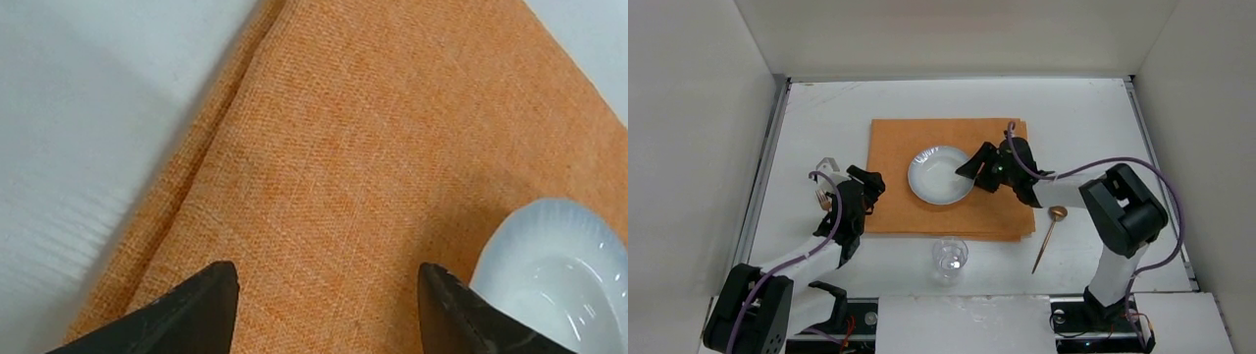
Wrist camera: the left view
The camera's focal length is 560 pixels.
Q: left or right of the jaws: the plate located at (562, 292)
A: right
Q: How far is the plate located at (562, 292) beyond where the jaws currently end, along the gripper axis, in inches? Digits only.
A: 3.1
